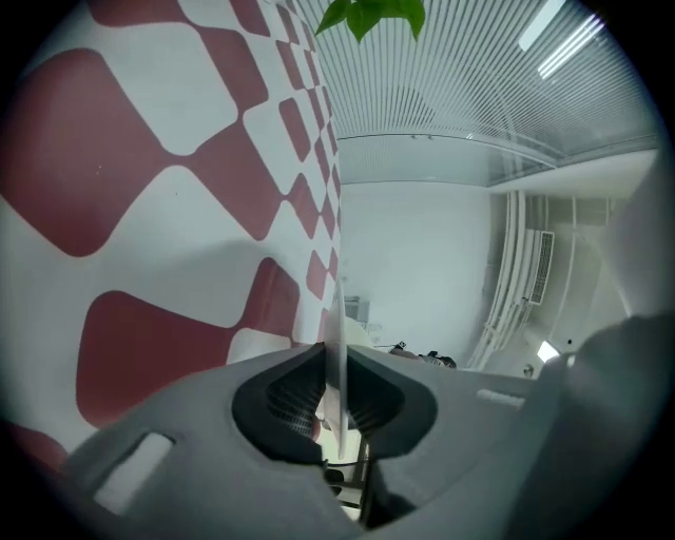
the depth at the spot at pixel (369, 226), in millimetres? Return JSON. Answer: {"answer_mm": 2217}
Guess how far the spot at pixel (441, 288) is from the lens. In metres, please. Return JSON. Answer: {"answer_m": 2.214}
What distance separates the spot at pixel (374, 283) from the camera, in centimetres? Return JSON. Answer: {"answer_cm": 244.5}
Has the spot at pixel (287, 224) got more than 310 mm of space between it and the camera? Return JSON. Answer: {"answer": false}
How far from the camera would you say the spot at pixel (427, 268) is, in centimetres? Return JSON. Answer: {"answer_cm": 219.0}
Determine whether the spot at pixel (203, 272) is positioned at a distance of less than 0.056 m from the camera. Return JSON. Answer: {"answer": false}
